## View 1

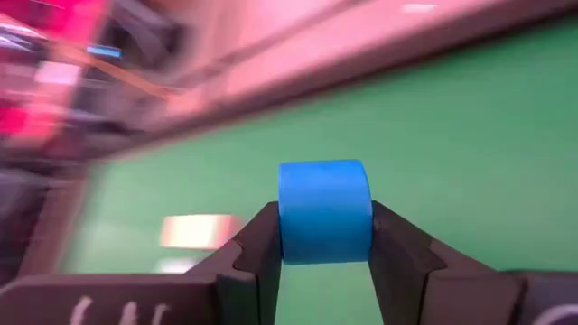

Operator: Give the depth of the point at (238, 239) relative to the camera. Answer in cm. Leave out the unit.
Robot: 7.4
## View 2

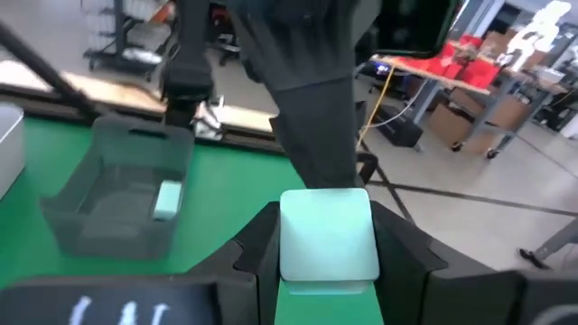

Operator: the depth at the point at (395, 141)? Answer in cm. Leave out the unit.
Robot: 297.0
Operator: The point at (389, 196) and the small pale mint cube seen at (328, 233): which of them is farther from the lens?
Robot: point at (389, 196)
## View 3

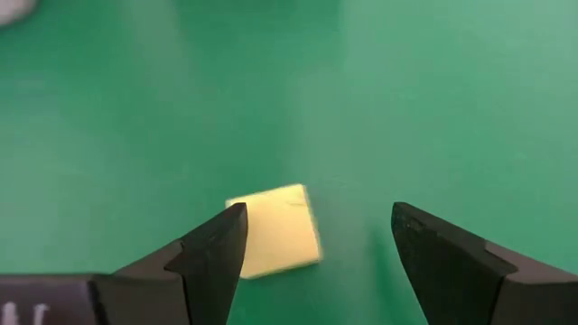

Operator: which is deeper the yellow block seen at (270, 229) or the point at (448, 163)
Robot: point at (448, 163)
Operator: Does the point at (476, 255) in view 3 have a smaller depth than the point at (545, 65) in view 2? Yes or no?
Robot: yes
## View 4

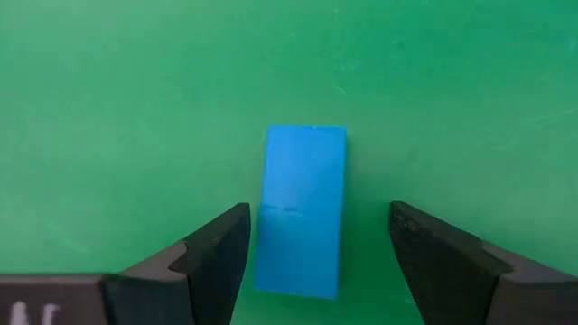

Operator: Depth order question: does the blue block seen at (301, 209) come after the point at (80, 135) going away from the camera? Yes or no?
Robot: no
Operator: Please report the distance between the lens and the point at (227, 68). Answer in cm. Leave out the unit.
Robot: 13.3
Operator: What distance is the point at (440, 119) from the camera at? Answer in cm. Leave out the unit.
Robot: 11.0
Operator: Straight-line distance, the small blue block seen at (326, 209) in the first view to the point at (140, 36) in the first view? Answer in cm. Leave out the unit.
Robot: 330.9
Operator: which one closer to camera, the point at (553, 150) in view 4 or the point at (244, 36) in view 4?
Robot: point at (553, 150) in view 4
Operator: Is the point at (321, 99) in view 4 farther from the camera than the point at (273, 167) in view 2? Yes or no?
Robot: no
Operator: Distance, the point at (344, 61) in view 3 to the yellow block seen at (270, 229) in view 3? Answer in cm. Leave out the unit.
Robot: 9.9
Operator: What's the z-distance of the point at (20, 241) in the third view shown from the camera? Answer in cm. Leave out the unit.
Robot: 12.3
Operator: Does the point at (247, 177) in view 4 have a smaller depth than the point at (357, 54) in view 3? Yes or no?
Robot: yes
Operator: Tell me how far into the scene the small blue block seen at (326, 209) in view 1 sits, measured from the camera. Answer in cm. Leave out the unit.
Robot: 9.3
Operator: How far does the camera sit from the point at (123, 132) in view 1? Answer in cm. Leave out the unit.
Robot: 257.6
